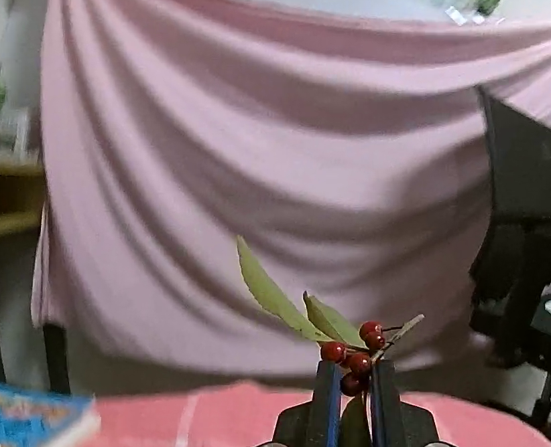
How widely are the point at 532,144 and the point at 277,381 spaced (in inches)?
36.29

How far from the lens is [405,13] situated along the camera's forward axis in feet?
3.370

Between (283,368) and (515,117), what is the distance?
0.872 metres

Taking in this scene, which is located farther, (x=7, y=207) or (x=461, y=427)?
(x=7, y=207)

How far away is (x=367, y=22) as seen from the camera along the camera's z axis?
0.977 metres

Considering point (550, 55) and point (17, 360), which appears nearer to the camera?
point (550, 55)

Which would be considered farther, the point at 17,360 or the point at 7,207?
the point at 17,360

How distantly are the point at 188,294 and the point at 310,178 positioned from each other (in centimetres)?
41.1

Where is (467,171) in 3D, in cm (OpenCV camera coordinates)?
(50.1, -14.8, 100.0)

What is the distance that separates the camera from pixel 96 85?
955 millimetres

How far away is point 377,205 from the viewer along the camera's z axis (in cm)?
99.5

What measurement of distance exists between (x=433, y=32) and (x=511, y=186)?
20.00 inches

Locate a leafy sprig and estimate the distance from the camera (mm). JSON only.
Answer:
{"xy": [348, 345], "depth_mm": 118}

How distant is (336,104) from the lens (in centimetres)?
100.5

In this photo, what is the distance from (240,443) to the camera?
10.57 inches

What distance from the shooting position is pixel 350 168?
1.007 m

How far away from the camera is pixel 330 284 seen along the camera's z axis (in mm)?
1023

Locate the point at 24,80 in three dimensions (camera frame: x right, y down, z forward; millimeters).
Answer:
(-761, -436, 1006)
